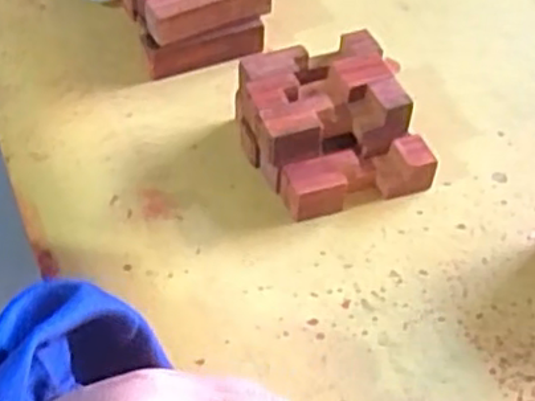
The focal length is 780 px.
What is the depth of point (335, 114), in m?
0.392
